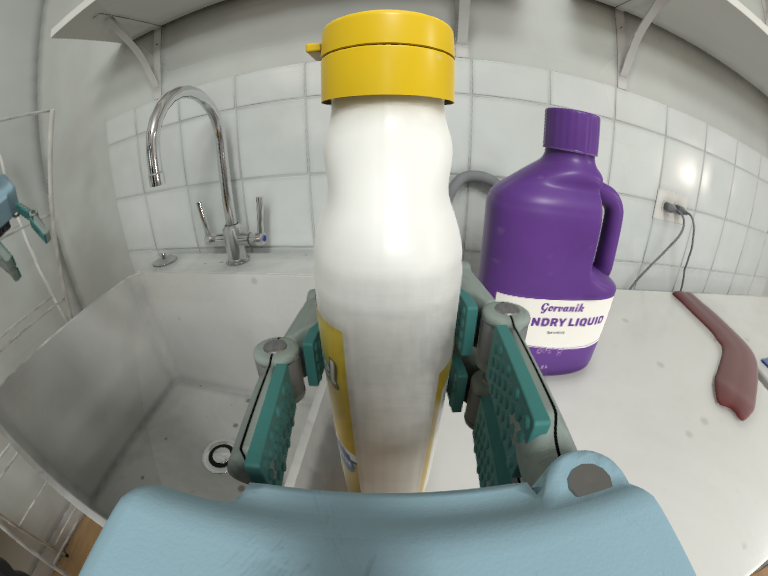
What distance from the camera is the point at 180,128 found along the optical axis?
549mm

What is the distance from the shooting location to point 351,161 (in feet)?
0.243

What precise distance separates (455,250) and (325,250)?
0.106 feet

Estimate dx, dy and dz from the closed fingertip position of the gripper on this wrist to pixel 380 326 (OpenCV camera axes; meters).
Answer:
(-0.002, -0.006, -0.054)

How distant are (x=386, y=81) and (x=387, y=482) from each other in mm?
136

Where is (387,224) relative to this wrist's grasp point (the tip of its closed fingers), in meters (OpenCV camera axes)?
(-0.001, -0.029, -0.059)

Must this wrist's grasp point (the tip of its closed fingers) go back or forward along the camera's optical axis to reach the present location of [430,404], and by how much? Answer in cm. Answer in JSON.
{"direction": "back", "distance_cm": 3.5}

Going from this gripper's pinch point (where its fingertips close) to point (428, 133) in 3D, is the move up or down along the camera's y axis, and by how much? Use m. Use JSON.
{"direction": "up", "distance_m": 0.055}

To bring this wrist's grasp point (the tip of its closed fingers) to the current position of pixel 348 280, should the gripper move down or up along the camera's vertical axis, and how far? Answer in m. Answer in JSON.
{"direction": "up", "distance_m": 0.017}

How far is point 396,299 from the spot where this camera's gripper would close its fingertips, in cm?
5.9

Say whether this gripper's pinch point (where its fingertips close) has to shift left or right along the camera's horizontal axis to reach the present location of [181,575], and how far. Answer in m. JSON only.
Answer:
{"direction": "left", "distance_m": 0.024}

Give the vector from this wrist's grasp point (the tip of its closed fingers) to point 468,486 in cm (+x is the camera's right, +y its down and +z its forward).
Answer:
(6.8, 14.9, 9.2)

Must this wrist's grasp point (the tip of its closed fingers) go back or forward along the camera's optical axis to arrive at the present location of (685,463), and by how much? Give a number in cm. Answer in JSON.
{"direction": "forward", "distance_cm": 5.6}

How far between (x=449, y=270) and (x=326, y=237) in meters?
0.031

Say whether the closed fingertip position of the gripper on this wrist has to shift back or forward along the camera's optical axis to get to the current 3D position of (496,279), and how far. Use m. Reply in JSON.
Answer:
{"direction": "forward", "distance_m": 0.166}

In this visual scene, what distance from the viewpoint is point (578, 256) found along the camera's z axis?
0.260 metres

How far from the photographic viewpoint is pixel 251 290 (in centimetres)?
58.1

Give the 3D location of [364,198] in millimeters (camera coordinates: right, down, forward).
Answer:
(-5, -21, 72)

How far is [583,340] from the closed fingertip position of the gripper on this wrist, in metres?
0.284

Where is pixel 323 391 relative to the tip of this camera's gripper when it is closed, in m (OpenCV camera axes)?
(-0.064, 0.092, 0.184)
